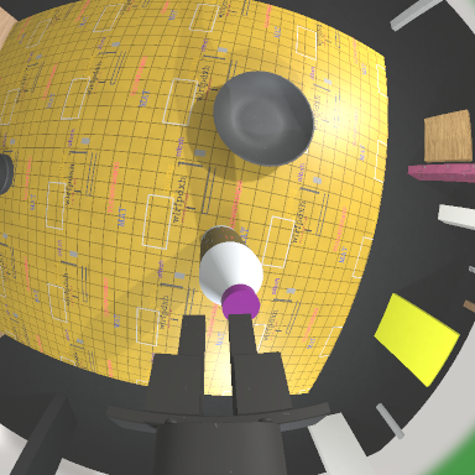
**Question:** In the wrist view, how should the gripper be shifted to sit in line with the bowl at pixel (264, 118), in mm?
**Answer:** right by 82 millimetres, then up by 123 millimetres

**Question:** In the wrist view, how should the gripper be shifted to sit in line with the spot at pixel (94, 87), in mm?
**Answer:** left by 222 millimetres, then up by 204 millimetres

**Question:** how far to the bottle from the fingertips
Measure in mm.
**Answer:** 73 millimetres

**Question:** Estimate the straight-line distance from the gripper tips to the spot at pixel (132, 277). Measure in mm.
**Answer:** 292 millimetres

